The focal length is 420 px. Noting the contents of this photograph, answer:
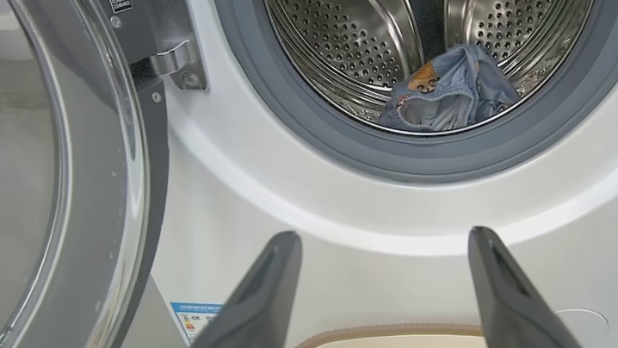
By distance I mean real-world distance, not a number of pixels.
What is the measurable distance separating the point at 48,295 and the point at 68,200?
0.055 m

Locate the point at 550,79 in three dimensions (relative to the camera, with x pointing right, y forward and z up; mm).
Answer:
(222, 358, 88)

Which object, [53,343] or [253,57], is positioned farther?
[253,57]

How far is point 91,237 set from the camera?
266mm

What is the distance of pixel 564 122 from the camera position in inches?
13.33

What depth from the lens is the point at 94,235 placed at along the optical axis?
264 mm

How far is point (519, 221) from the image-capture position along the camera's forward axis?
40.1cm

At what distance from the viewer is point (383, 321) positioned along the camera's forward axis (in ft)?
1.618

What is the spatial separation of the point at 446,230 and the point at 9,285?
0.343 meters

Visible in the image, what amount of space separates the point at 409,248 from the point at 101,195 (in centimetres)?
28.2

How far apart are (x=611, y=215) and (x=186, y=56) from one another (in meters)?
0.407

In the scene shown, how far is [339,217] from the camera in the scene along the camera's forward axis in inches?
17.01

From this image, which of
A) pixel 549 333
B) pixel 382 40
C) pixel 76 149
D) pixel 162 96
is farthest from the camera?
pixel 382 40

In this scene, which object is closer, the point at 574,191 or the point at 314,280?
the point at 574,191

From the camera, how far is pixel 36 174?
0.917 feet

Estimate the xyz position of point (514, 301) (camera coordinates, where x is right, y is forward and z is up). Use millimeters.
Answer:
(39, 76, -25)

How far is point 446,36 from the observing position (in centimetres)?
65.4
